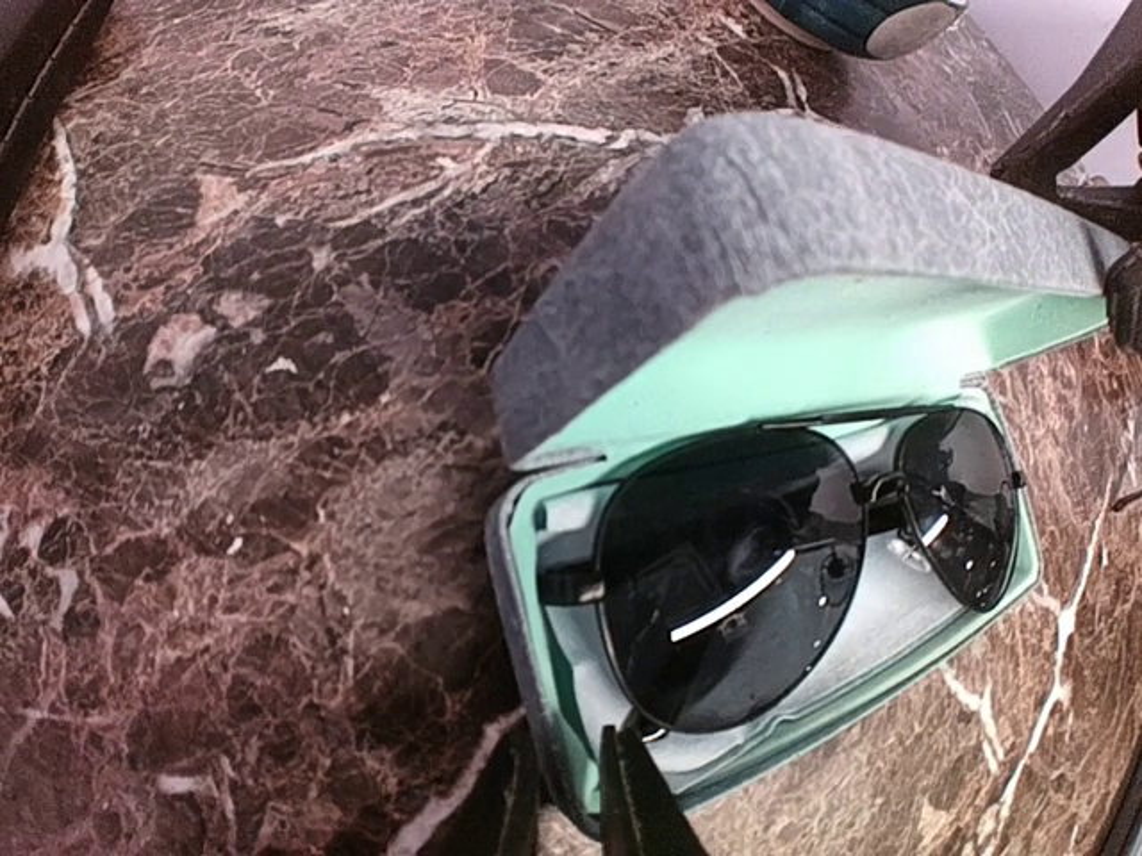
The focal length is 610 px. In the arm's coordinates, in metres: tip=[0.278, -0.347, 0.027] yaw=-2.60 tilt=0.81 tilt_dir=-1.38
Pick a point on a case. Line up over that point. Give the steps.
Case: at (791, 266)
Going straight down, the gripper lands at: (543, 740)
Gap right in the picture ≈ -0.009 m, after correcting for the viewing angle (in raw pixels, the point is right of the landing spot)
Gap up in the picture ≈ 0.046 m
Picture right, in the arm's axes = (cos(yaw), sin(yaw)) = (cos(-2.60), sin(-2.60)) = (-0.857, -0.516)
Picture up, in the arm's axes = (-sin(yaw), cos(yaw)) = (0.516, -0.857)
Move = gap right × picture right + gap up × picture up = -0.009 × (-0.857, -0.516) + 0.046 × (0.516, -0.857) = (0.031, -0.035) m
Target = tip + move = (0.278, -0.347) + (0.031, -0.035) = (0.309, -0.382) m
Length of the move = √(0.031² + (-0.035)²) = 0.047 m
Lined up before the move (within 0.02 m)? 0.047 ≥ 0.02, so no
